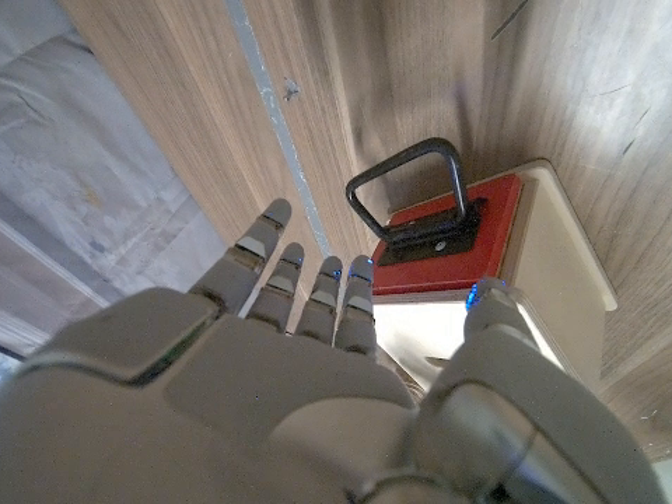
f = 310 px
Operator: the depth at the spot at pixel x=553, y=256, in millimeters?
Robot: Around 208 millimeters.
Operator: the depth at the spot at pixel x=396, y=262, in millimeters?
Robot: Around 247 millimeters.
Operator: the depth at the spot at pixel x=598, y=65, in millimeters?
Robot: Around 168 millimeters.
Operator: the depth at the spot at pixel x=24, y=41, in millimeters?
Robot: Around 334 millimeters.
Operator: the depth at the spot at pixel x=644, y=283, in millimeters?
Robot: Around 244 millimeters.
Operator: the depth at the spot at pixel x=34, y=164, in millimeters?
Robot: Around 355 millimeters.
